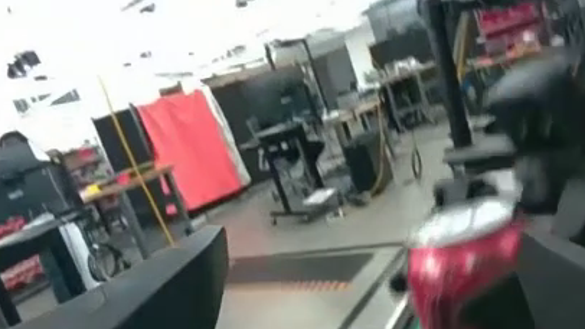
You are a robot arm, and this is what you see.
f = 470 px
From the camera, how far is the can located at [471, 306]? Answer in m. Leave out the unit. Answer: 0.18
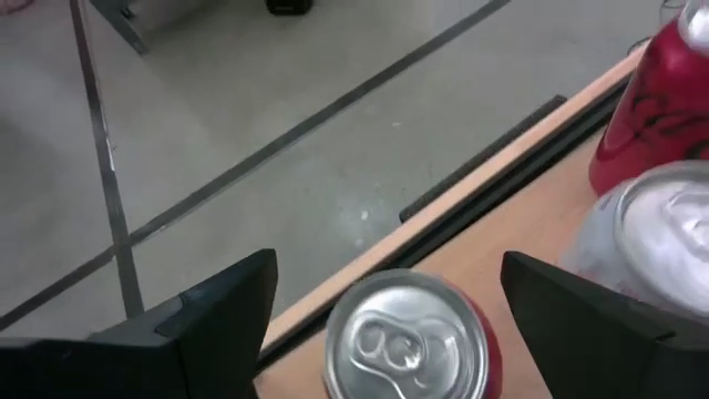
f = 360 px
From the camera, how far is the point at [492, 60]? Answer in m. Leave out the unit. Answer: 1.53
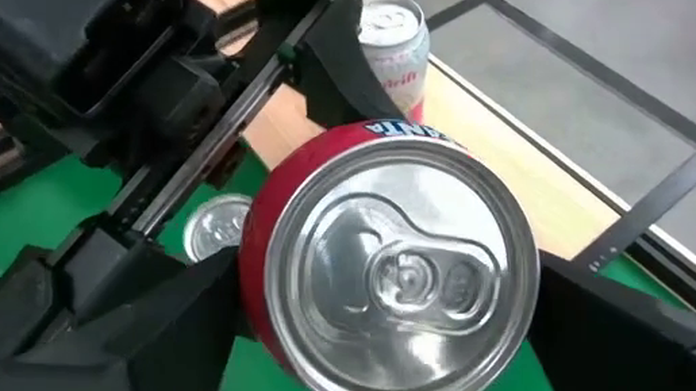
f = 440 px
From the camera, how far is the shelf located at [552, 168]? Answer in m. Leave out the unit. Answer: 0.38
